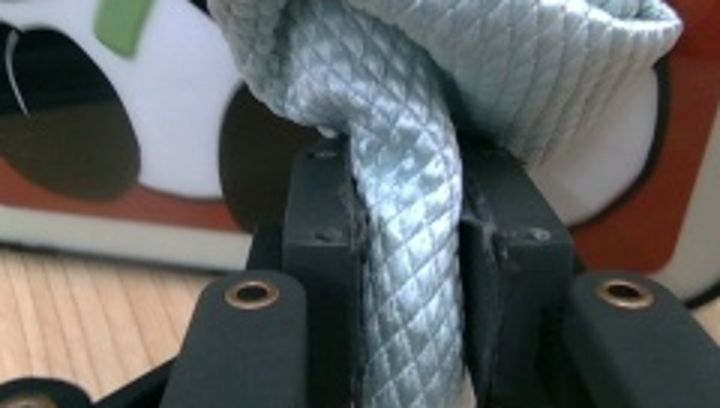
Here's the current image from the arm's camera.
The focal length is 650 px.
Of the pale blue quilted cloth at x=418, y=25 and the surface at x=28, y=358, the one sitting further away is the surface at x=28, y=358.
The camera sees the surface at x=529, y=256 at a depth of 0.073 m.
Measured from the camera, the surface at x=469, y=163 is 0.089 m away.
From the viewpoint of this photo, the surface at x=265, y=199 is 0.132 m away.
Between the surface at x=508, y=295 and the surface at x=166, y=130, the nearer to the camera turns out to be the surface at x=508, y=295.
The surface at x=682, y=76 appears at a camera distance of 0.105 m.
